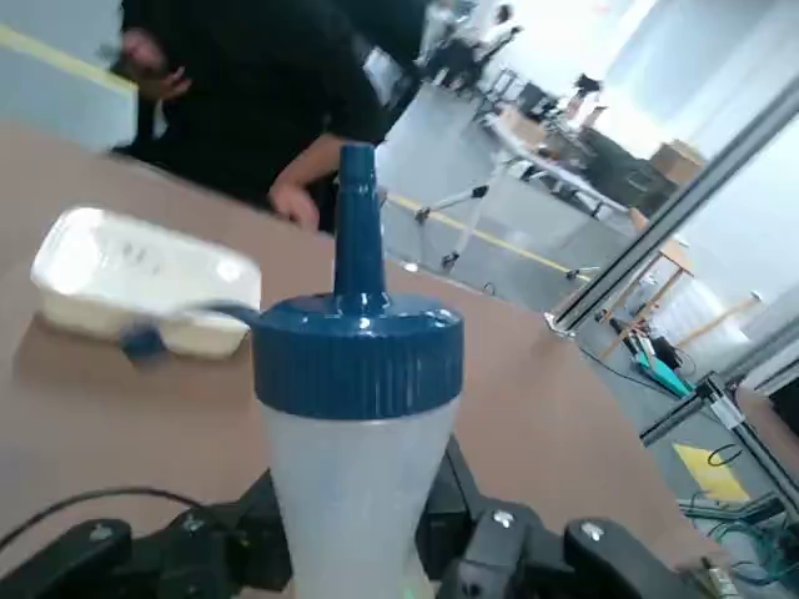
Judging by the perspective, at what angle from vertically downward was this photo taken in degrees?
Roughly 58 degrees
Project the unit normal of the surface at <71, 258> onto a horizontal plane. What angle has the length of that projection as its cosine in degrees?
Roughly 87 degrees
